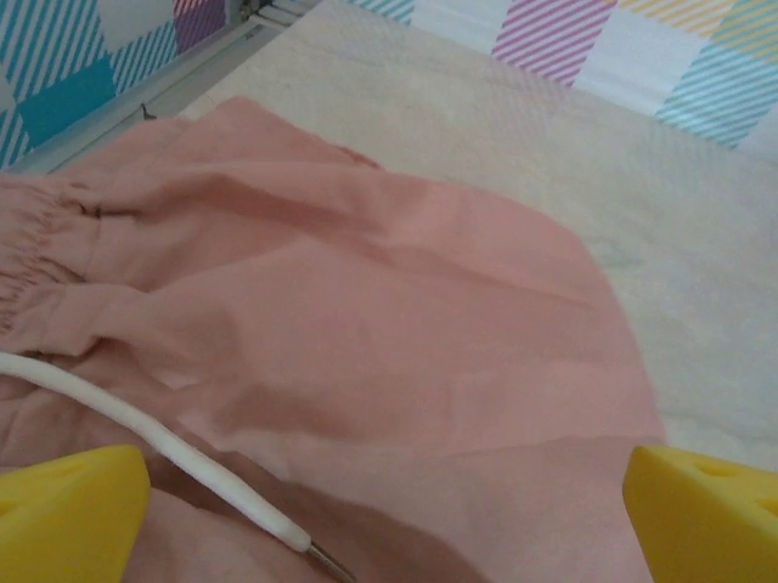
**Question:** Is the pink shorts @ (401, 316) on the gripper's line, within 0.52 inches? Yes or no?
**Answer:** no

**Question:** How much more must the gripper move forward for its fingers to be level with the pink shorts @ (401, 316)? In inches, please. Tell me briefly.
**Answer:** 4.3 inches in the pointing direction.

